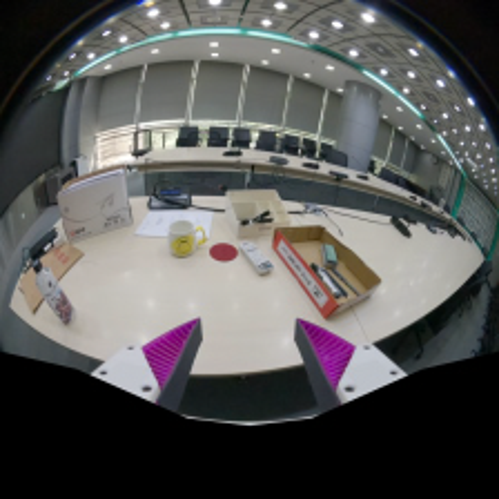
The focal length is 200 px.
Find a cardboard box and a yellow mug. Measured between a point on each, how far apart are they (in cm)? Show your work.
Cardboard box: at (96, 203), depth ≈ 53.3 cm
Yellow mug: at (183, 239), depth ≈ 53.9 cm
Gap across the image ≈ 40.1 cm
Depth gap = 53.9 - 53.3 = 0.6 cm
Total distance = √(gap across the image² + depth gap²) = √(40.1² + 0.6²) = 40.1 cm
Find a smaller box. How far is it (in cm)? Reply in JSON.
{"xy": [241, 206], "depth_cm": 76.5}
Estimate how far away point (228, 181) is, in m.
2.108
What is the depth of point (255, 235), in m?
0.713
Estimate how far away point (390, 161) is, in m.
5.923
